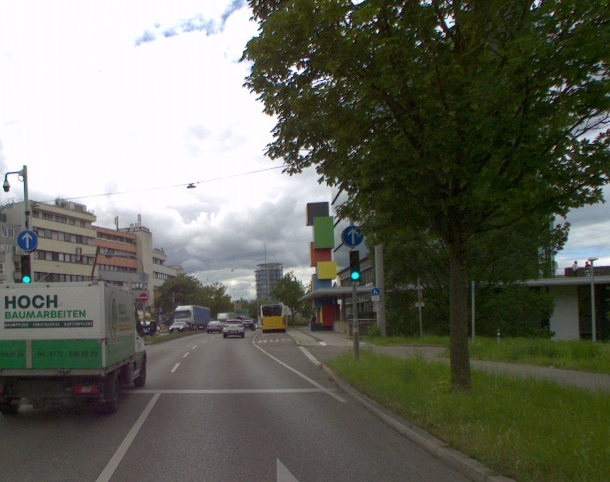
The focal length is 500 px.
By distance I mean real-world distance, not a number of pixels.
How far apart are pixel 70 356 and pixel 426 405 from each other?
16.4 ft

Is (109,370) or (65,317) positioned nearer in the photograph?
(65,317)

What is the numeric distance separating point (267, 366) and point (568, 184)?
379 inches

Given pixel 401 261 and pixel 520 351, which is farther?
pixel 401 261

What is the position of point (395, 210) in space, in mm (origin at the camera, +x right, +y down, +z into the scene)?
(1310, -427, 8797)

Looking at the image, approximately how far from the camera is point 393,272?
32.4 meters

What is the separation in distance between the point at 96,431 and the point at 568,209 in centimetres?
794

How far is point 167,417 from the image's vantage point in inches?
287

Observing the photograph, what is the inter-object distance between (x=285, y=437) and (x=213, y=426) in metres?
1.14

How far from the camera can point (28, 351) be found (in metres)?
5.67

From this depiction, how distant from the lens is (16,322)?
567cm

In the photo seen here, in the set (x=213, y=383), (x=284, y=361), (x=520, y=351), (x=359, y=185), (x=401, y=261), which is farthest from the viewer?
(x=401, y=261)

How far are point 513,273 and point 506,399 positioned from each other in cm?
2350

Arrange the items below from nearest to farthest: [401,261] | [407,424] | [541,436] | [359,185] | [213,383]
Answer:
[541,436]
[407,424]
[359,185]
[213,383]
[401,261]

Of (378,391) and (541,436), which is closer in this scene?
(541,436)

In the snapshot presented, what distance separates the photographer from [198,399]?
916 centimetres

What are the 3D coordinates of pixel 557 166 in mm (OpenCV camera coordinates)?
(3513, -992, 8765)

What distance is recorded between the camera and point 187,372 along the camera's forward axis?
13.7m

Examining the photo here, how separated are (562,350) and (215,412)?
12.3m

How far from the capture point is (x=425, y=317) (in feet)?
98.1

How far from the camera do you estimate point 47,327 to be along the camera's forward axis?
18.7ft

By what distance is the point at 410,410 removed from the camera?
7.33 metres

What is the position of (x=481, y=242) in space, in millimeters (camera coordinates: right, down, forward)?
(9205, 300, 31439)
